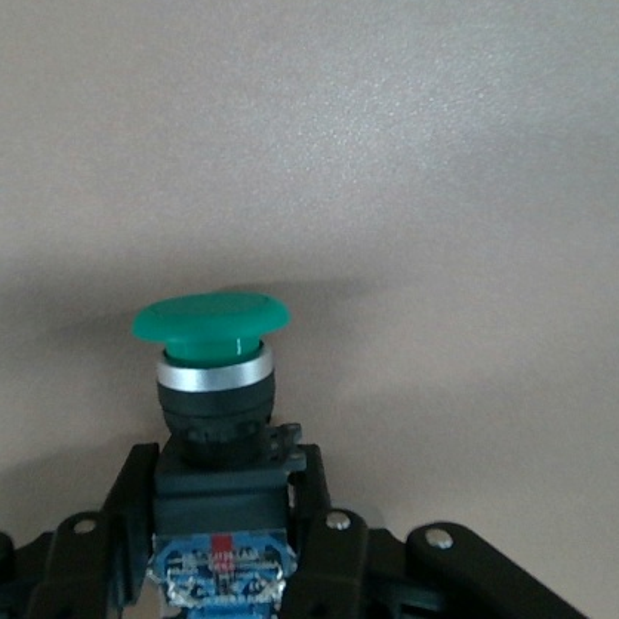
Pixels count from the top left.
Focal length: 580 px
Give an estimate of the overall length of the small green-capped button at pixel column 205, row 329. (in centimetres) Format: JSON -> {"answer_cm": 3.6}
Tell me the distance from the viewpoint to the small green-capped button at pixel column 205, row 329. (in centimetres) Format: JSON -> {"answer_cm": 13.4}
